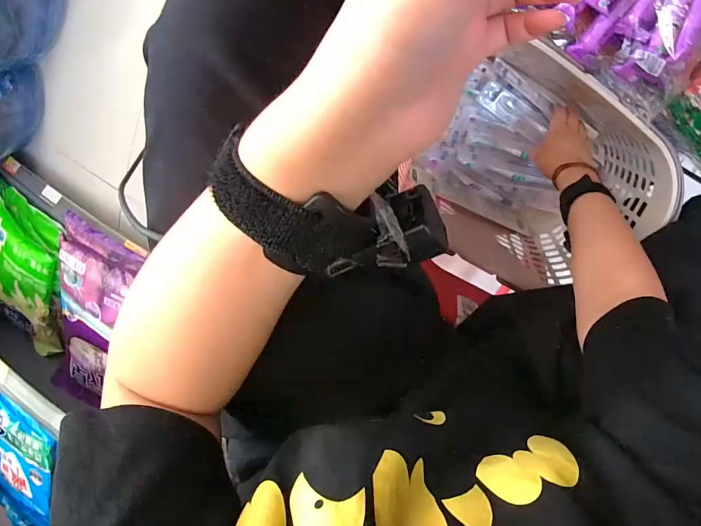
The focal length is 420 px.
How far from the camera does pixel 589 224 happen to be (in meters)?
0.342

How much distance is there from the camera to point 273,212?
147mm

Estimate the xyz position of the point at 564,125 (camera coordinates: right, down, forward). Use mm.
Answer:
(269, -184, 471)

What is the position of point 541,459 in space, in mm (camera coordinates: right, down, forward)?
(107, 119, 209)

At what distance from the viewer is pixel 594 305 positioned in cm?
28.9

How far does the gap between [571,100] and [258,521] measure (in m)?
0.664

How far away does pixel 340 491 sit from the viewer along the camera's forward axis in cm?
17.4

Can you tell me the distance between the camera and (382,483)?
0.186 metres

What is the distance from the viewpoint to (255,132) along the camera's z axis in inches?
5.62

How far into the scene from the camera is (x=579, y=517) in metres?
0.161

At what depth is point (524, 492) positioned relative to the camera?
0.189 metres

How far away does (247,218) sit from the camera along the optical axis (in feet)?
0.492

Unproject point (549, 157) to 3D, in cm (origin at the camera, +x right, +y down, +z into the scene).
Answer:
(24.0, -13.3, 46.1)
